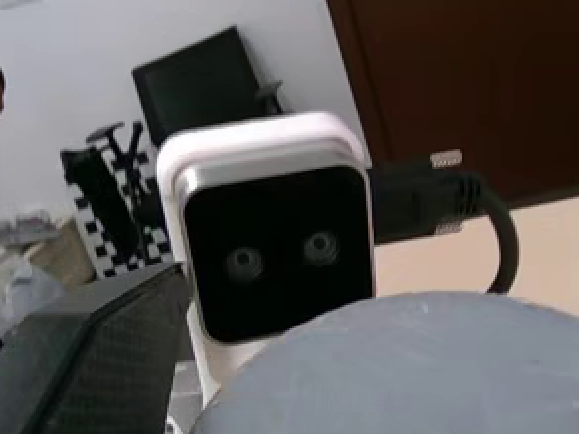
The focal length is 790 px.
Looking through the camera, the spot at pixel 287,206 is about 17cm away.
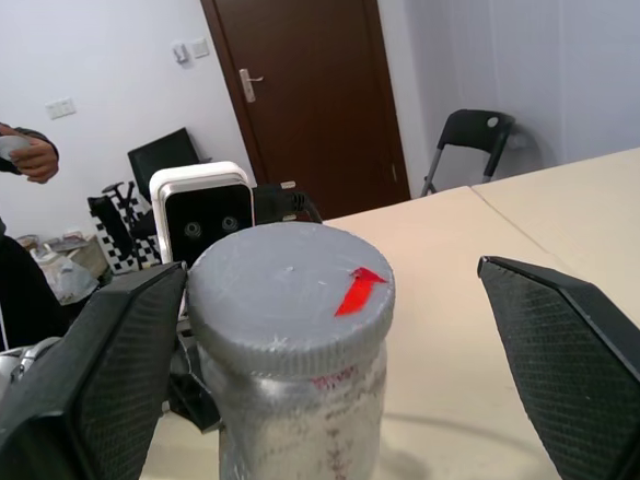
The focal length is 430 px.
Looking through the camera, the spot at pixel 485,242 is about 53cm away.
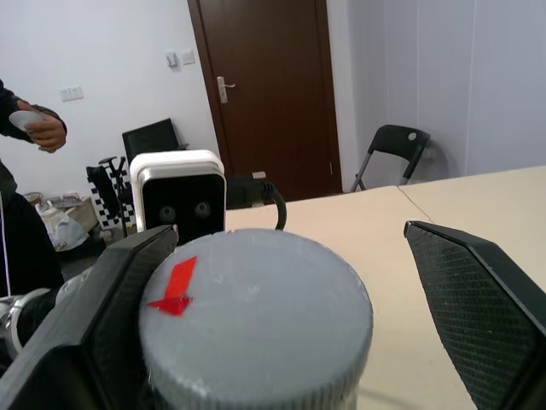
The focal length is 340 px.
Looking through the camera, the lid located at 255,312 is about 7cm away.
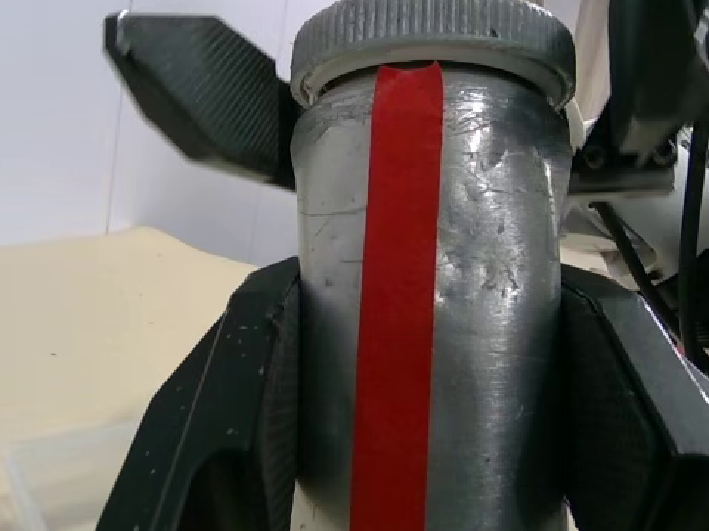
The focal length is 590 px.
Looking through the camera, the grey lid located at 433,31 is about 8cm away.
